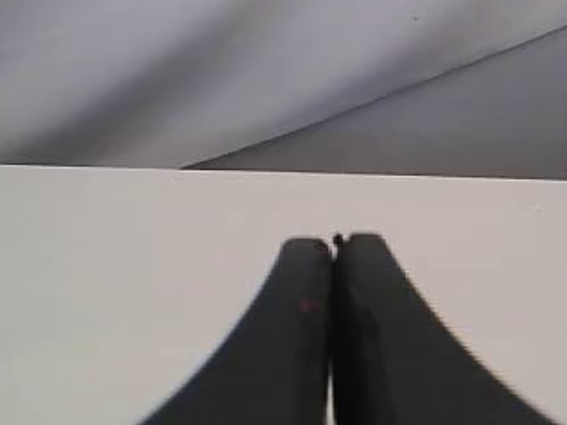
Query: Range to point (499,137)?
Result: Roughly 39.1 inches.
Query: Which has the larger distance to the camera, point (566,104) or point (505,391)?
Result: Point (566,104).
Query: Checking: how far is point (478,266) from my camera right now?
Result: Roughly 23.3 inches.
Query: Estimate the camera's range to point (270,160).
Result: Roughly 38.7 inches.
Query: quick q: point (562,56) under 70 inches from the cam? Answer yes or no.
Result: Yes.
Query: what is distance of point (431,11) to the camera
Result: Roughly 35.4 inches.
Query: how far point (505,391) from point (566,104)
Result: Roughly 37.6 inches.
